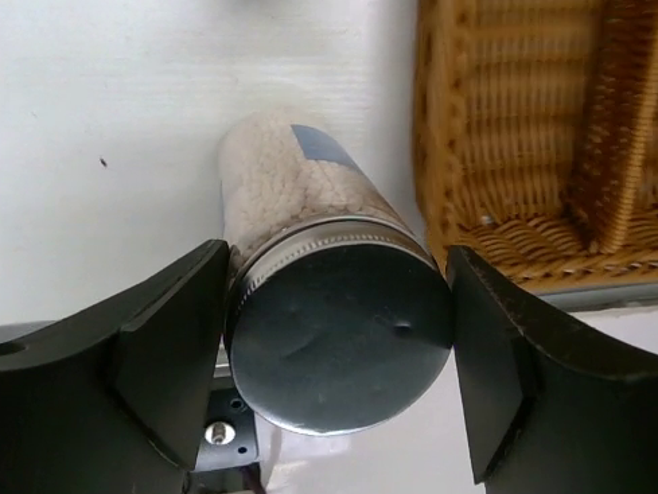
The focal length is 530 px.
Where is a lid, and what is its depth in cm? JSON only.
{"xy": [338, 319], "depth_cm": 12.5}
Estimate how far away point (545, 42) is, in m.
0.278
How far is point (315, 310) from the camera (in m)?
0.123
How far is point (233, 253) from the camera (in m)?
0.144
